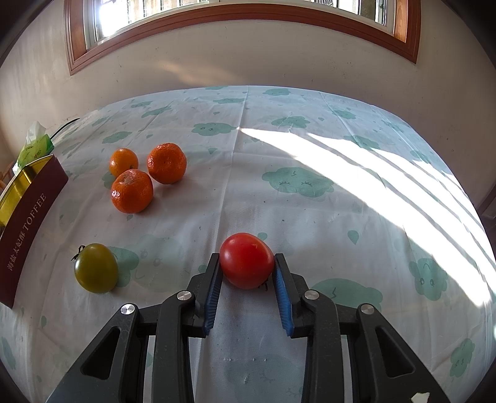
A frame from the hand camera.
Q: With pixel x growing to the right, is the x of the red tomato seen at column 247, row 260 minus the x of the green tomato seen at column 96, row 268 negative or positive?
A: positive
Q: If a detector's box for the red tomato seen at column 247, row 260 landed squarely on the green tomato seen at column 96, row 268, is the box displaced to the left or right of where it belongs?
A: left
